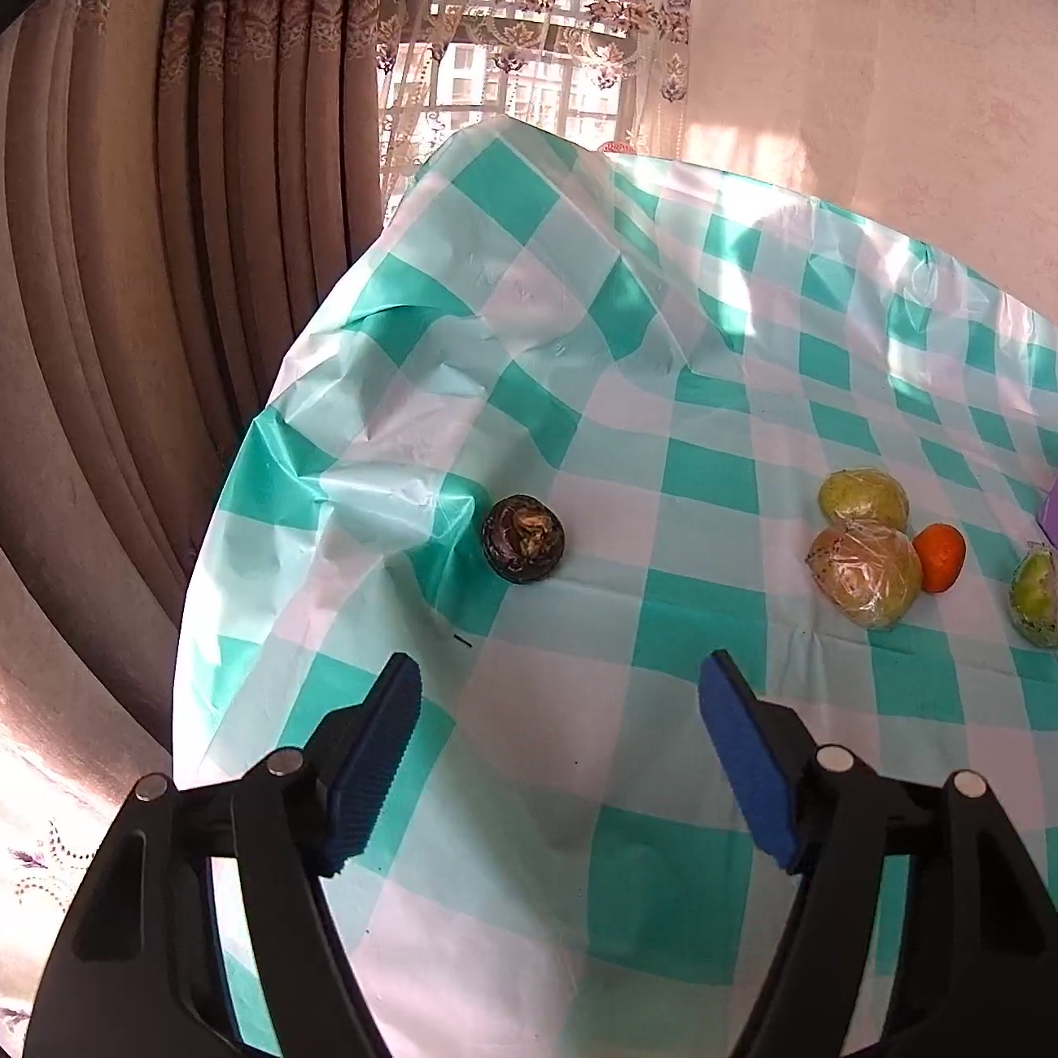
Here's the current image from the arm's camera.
If I nudge the small orange @ x=941, y=548 away from the dark fruit @ x=521, y=531, which way does it travel in the photo, left or right? Format: JSON
Answer: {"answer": "right"}
As a diptych made by cutting this image in two, which panel shows the small orange @ x=941, y=548, left or right? Format: JSON
Answer: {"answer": "right"}
To make the green fruit @ x=864, y=494's bounding box enclose the dark fruit @ x=521, y=531 as well, do you extend it on the left or right side? Format: JSON
Answer: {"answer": "left"}
If a hook dragged the green fruit @ x=864, y=494 horizontally until it reached the nearer side edge of the picture, would it move right or left? Format: JSON
Answer: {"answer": "right"}
